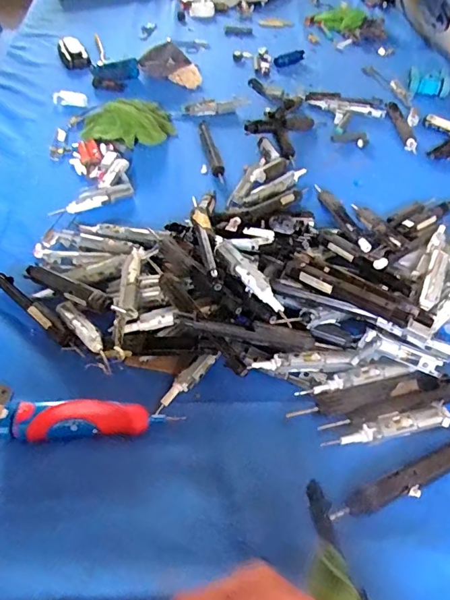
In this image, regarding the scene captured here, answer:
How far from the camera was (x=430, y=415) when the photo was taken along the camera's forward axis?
43.7cm

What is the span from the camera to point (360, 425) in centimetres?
43.4

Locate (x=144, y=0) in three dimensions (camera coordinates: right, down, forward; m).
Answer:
(-0.209, -0.777, 1.229)

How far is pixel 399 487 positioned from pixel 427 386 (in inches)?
4.46

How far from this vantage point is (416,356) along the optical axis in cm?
46.2

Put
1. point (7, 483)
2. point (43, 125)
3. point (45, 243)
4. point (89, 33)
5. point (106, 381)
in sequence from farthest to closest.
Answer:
1. point (89, 33)
2. point (43, 125)
3. point (45, 243)
4. point (106, 381)
5. point (7, 483)

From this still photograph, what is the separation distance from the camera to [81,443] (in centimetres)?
42.0

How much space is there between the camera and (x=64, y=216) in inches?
24.67

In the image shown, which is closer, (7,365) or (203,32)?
(7,365)

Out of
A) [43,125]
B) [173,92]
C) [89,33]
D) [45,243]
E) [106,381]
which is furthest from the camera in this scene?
[89,33]

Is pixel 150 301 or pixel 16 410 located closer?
pixel 16 410

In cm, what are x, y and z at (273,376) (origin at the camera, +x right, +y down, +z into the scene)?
(4.9, 7.6, 47.2)

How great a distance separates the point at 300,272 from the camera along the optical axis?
1.586 ft

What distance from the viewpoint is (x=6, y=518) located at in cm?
39.2

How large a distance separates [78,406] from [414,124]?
70.9 centimetres

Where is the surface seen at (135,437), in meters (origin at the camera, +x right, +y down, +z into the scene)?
(-0.081, 0.124, 0.428)

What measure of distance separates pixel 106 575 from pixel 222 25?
1.130 m

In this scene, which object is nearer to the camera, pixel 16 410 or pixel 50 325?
pixel 16 410

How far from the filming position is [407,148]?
760 mm

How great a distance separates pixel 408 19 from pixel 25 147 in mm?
900

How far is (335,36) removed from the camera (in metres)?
1.061

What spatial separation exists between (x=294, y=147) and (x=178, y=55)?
1.090 ft

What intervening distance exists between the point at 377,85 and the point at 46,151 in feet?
2.036
